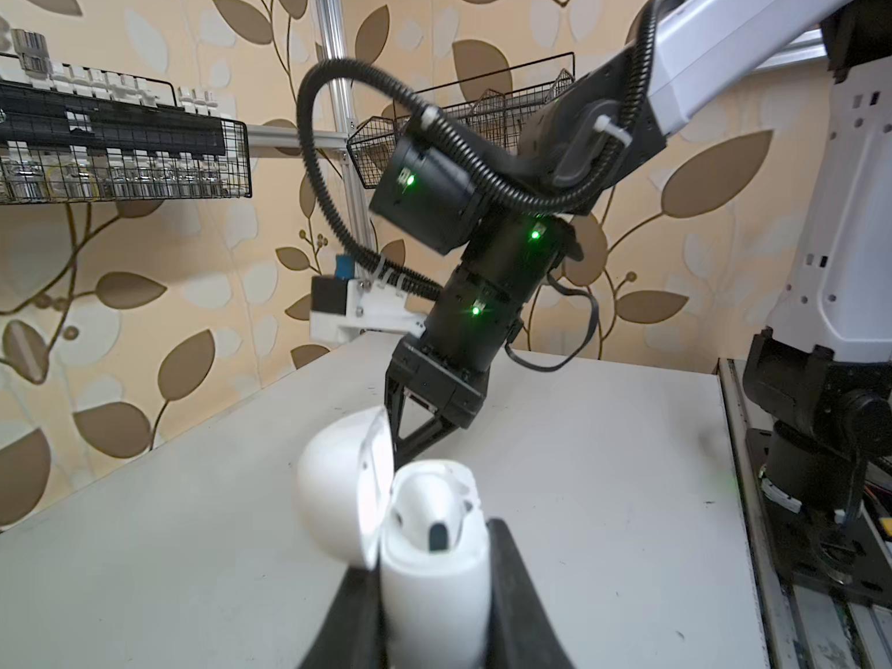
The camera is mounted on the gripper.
Input: What's the depth to the lid at (344, 467)?
A. 0.140 metres B. 0.075 metres C. 0.040 metres D. 0.021 metres
Output: B.
Input: Could you tell me the width of the lid at (344, 467)?
A. 0.009 metres B. 0.019 metres
Output: B.
